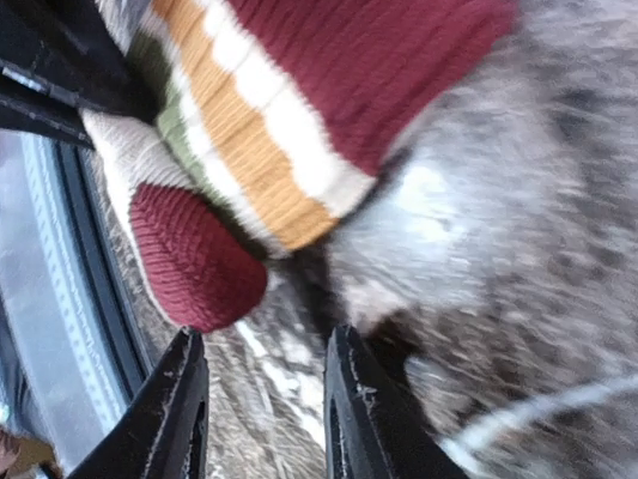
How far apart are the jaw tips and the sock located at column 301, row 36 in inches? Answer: 2.5 inches
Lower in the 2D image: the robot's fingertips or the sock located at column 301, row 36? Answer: the robot's fingertips
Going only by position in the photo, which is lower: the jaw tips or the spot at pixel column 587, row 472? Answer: the spot at pixel column 587, row 472
